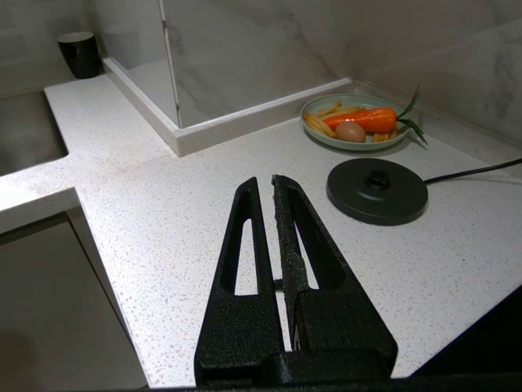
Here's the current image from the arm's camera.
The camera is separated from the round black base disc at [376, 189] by 0.474 m.
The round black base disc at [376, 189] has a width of 0.132 m.
